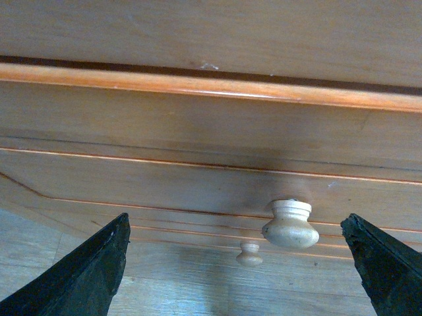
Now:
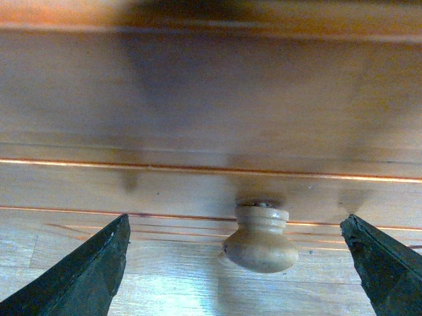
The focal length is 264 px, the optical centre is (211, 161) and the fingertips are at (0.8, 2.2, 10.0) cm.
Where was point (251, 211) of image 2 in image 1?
[285, 203]
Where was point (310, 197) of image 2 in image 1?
[328, 194]
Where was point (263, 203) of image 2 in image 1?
[292, 199]
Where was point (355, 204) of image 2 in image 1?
[361, 202]
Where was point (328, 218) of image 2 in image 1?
[341, 217]
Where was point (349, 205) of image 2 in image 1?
[356, 202]
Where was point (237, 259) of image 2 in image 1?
[277, 236]
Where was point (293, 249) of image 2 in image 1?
[316, 231]
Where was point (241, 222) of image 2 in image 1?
[277, 212]
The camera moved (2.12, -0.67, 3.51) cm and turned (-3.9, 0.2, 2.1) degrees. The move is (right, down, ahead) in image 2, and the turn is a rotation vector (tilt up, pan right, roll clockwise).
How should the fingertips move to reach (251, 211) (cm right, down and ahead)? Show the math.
Same point in image 1: (285, 203)
Lens distortion: small
With the camera's turn undone = (285, 203) rotated by (3.9, -0.2, -2.1) degrees = (285, 182)
Shift in x = 285 - 251 = 34 px
Pixels from centre = 285 - 211 = 74 px
Depth = (focal length * move right - pixels from centre * move ahead) / shift = (264 * 2.12 - 74 * 3.51) / 34 = (559.68 - 259.74) / 34 = 299.94 / 34 = 8.8 cm
Right of the camera = (x - centre x) * depth / focal length = (251 - 211) * 8.8 / 264 = 1.3 cm
Down from the camera = (y - centre y) * depth / focal length = (211 - 161) * 8.8 / 264 = 1.7 cm
Offset = (right, down, depth) - fingertips = (1.3, 1.7, 8.8) - (0.8, 2.2, 10.0) = (0.5, -0.5, -1.2) cm
Would closing now pinch that exact spot? maybe
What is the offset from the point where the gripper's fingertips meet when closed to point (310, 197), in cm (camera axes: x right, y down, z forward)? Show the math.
Same point in image 1: (328, 194)
Lens distortion: small
With the camera's turn undone = (328, 194) rotated by (3.9, -0.2, -2.1) degrees = (327, 172)
Shift in y = 172 - 197 = -25 px
Pixels from centre = 172 - 161 = 11 px
Depth = (focal length * move down - pixels from centre * move ahead) / shift = (264 * (-0.67) - 11 * 3.51) / (-25) = (-176.88 - 38.61) / (-25) = -215.49 / (-25) = 8.6 cm
Right of the camera = (x - centre x) * depth / focal length = (310 - 211) * 8.6 / 264 = 3.2 cm
Down from the camera = (y - centre y) * depth / focal length = (197 - 161) * 8.6 / 264 = 1.2 cm
Offset = (right, down, depth) - fingertips = (3.2, 1.2, 8.6) - (0.8, 2.2, 10.0) = (2.4, -1.0, -1.4) cm
Would closing now pinch that exact spot? maybe
